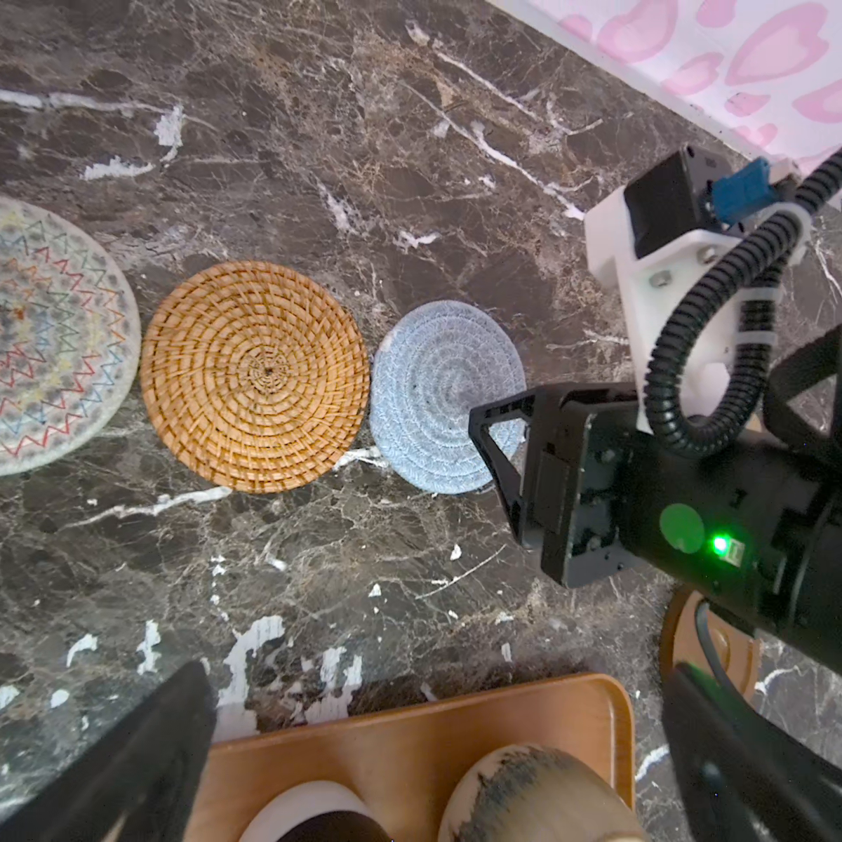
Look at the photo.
Still short of the rattan coaster near [257, 381] after the jaws advance 0.075m straight ahead?
=> Yes
For alignment with the rattan coaster near [257, 381], what lateral step should the arm take in metres? Roughly is fine.
=> The arm's lateral step to align the jaws with the rattan coaster near [257, 381] is 0.08m to the left.
